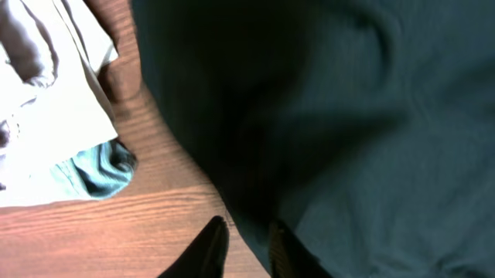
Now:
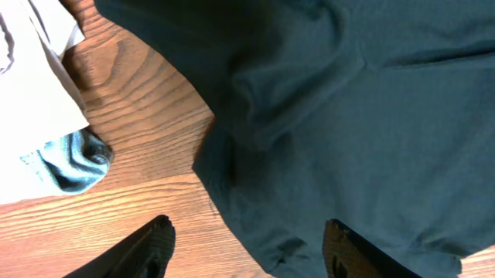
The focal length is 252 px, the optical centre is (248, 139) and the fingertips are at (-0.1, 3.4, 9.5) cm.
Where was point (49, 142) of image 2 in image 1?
[81, 151]
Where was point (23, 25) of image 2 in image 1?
[67, 45]
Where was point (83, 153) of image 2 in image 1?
[110, 161]
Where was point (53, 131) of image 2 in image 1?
[86, 141]
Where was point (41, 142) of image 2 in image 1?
[75, 151]
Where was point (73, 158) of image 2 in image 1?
[101, 165]
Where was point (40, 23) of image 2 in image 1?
[81, 42]
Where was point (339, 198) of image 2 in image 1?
[357, 226]
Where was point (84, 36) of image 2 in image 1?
[118, 54]
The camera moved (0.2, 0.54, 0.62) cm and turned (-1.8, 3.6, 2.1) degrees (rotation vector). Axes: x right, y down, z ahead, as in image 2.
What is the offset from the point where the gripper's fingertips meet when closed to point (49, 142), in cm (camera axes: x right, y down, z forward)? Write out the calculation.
Same point in image 1: (81, 151)
Lens distortion: small
Without the rotation = (81, 151) rotated by (1.8, -3.6, -2.1) degrees = (58, 150)
Disparity in x = 58 - 49 = 9 px, too small to triangulate
Depth by eye ≈ 18.1 cm
Right of the camera ≈ -14.5 cm
Down from the camera ≈ 0.2 cm
Offset = (right, down, depth) - fingertips = (-14.5, 0.2, 18.1) - (-0.1, 3.4, 9.5) = (-14.4, -3.2, 8.6) cm
Between the fingers? no
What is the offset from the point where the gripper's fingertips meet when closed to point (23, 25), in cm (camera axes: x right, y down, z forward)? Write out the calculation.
Same point in image 1: (67, 45)
Lens distortion: small, but the shift is too small to rely on once the turn is undone
Depth by eye ≈ 14.7 cm
Right of the camera ≈ -13.3 cm
Down from the camera ≈ -6.8 cm
Offset = (right, down, depth) - fingertips = (-13.3, -6.8, 14.7) - (-0.1, 3.4, 9.5) = (-13.2, -10.2, 5.2) cm
Between the fingers? no
